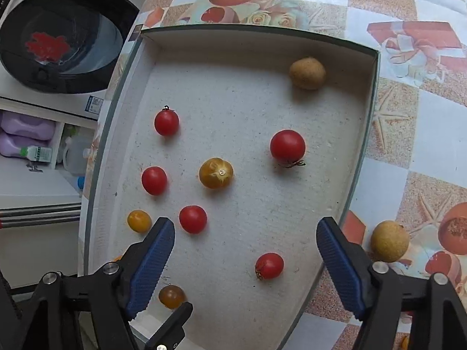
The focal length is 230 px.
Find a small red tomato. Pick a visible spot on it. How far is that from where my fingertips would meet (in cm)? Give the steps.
Where the fingertips would meet: at (246, 225), depth ≈ 12.9 cm
Small red tomato: at (192, 217), depth ≈ 16.3 cm
Forward = object depth - fingertip depth = 16.3 - 12.9 = 3.4 cm
Right of the fingertips ≈ -3.9 cm
Down from the fingertips ≈ 0.4 cm
Total distance = √(forward² + right² + down²) = √(3.4² + (-3.9)² + 0.4²) = 5.2 cm
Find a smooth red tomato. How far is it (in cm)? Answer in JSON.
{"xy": [152, 178], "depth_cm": 17.7}
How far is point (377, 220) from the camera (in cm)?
13.9
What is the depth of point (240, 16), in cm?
18.7
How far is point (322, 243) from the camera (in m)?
0.104
